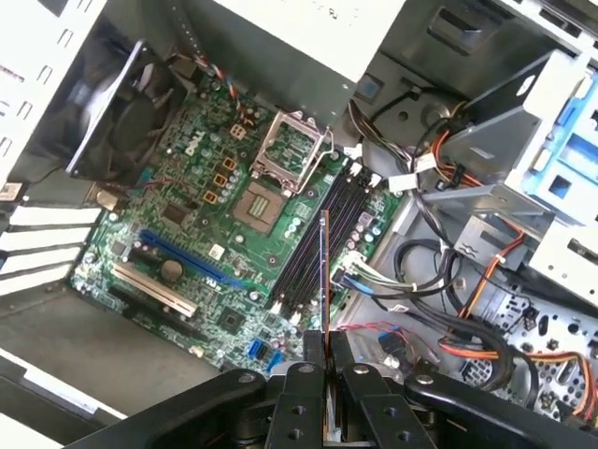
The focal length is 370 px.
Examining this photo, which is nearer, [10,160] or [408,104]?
[10,160]

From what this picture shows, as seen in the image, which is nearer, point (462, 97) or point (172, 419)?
point (172, 419)

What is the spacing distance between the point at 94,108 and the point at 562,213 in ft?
0.92

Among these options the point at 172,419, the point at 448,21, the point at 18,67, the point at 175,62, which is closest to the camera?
the point at 172,419

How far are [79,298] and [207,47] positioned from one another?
0.26m

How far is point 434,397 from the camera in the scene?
0.10 m

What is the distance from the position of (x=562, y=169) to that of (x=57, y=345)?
1.183 ft

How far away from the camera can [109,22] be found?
209 mm

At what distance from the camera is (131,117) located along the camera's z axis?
9.68 inches

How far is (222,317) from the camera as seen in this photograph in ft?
1.18

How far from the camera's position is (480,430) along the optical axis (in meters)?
0.09

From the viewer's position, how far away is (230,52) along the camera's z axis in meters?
0.29

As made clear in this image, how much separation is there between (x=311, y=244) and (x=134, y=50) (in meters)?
0.22

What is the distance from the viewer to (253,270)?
0.36 meters

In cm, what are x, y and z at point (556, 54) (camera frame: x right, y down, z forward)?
(15.4, -10.4, 21.9)

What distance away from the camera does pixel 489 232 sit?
32.3 cm

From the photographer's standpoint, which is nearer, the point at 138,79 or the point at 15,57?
the point at 138,79

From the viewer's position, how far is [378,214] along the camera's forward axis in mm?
362

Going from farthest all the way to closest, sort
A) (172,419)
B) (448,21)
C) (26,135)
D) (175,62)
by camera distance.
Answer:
(175,62), (448,21), (26,135), (172,419)

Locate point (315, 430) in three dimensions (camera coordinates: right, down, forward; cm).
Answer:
(0.3, 4.4, 8.0)

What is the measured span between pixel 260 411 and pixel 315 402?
0.02m

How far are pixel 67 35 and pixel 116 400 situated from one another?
0.755ft

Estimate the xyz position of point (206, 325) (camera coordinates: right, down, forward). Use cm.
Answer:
(-9.2, 9.5, 36.1)
